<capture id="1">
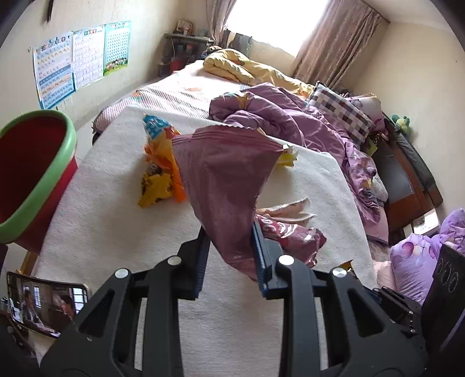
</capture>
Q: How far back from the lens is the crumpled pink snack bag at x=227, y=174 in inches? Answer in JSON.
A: {"result_in": 3.5}
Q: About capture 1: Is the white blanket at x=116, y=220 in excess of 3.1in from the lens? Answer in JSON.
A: {"result": true}
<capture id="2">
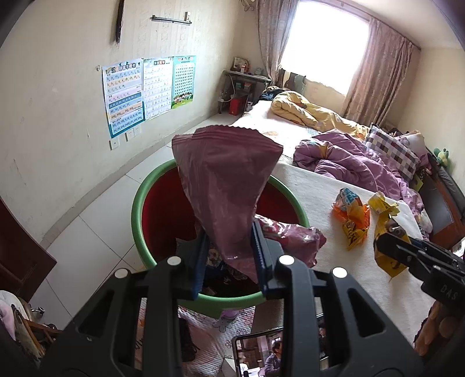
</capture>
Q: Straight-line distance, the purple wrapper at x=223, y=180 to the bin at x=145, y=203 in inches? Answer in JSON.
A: {"result_in": 6.8}
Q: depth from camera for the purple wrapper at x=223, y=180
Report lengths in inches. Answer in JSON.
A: {"result_in": 3.5}
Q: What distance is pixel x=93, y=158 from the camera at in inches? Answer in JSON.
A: {"result_in": 41.7}
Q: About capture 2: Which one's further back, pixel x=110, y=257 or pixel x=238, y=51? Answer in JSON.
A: {"result": "pixel x=238, y=51"}
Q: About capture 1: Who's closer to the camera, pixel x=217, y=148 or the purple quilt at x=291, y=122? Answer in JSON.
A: {"result": "pixel x=217, y=148"}
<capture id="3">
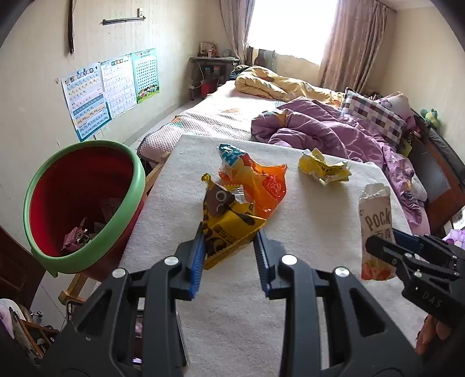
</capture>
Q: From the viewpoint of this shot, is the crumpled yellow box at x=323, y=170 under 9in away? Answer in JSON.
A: {"result": false}
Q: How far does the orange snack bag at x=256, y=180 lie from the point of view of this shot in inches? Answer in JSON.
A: {"result_in": 9.7}
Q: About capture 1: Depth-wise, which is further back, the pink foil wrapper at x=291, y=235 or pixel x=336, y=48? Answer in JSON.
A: {"result": "pixel x=336, y=48"}
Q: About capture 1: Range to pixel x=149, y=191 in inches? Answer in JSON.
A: {"result_in": 7.7}
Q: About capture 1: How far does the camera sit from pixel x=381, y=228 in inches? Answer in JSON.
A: {"result_in": 32.3}
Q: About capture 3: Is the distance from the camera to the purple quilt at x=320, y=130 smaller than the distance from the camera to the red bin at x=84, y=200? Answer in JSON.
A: {"result": false}
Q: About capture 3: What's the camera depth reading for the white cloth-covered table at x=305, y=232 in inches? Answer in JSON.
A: {"result_in": 9.4}
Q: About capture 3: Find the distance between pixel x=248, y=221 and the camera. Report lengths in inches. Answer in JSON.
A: {"result_in": 4.1}
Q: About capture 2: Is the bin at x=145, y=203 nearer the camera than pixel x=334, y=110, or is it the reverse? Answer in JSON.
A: {"result": "bin at x=145, y=203"}
